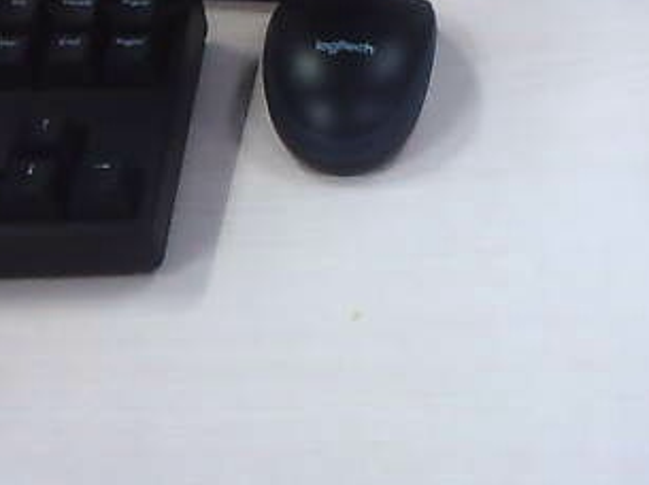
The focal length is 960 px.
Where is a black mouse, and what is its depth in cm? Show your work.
Position in the image: (352, 71)
Endpoints: (262, 78), (430, 78)
Size in the image = 430 - 262 = 168 px
Actual size ≈ 5.8 cm
Distance from the camera = focal length * actual size / size in the image = 960 * 5.8 / 168 = 33.1 cm
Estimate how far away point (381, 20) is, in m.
0.35
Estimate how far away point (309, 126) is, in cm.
32.0
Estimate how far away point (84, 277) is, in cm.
28.8
